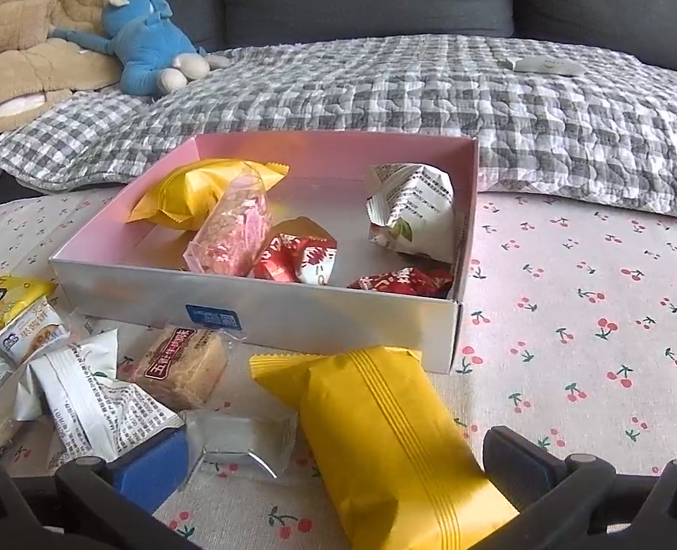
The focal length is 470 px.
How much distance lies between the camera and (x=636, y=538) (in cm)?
5.2

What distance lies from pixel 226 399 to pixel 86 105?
621 mm

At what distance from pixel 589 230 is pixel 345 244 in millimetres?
186

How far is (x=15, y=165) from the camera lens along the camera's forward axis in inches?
20.01

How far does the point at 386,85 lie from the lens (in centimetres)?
42.5

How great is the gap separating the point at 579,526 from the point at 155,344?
0.690 feet

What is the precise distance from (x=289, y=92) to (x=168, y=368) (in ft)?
1.127

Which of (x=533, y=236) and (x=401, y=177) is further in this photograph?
(x=533, y=236)

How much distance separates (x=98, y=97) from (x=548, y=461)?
0.800 m

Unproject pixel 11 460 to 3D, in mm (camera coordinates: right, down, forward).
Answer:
(-174, 93, 191)

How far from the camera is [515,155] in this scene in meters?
0.355

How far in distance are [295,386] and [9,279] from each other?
286 millimetres

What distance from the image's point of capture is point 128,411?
0.187 meters

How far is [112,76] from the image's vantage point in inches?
30.77

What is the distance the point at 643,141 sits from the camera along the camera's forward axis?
1.104 ft

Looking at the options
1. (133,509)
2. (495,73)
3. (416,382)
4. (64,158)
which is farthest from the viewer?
(64,158)

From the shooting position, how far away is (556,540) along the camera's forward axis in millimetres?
58

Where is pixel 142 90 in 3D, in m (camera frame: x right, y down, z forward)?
(-0.320, -0.313, 0.690)

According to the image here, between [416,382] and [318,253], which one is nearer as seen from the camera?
[416,382]

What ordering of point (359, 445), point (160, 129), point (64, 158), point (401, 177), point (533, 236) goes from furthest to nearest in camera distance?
point (64, 158)
point (160, 129)
point (533, 236)
point (401, 177)
point (359, 445)

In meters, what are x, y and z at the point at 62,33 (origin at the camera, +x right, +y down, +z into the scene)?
(-0.585, -0.540, 0.792)

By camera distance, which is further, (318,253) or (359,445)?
(318,253)

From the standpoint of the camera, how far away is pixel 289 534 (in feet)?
0.521
